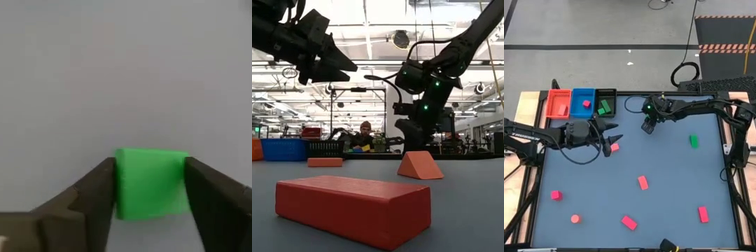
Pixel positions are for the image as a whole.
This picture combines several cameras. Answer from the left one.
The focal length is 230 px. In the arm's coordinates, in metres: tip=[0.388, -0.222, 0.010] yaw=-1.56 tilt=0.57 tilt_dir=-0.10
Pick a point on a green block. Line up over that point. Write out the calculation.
Green block: at (151, 183)
Where the gripper would land: (148, 165)
Gap right in the image ≈ 0.000 m
Gap up in the image ≈ -0.008 m
Image right, in the arm's axes = (cos(yaw), sin(yaw)) = (cos(-1.56), sin(-1.56)) = (0.011, -1.000)
Image up, in the arm's axes = (-sin(yaw), cos(yaw)) = (1.000, 0.011)
Move = gap right × image right + gap up × image up = 0.000 × (0.011, -1.000) + (-0.008) × (1.000, 0.011) = (-0.008, 0.000) m
Goal = tip + move = (0.388, -0.222) + (-0.008, 0.000) = (0.380, -0.222) m
Distance to move = √((-0.008)² + 0.000²) = 0.008 m
Lined up before moving (within 0.02 m)? 0.008 < 0.02, so yes
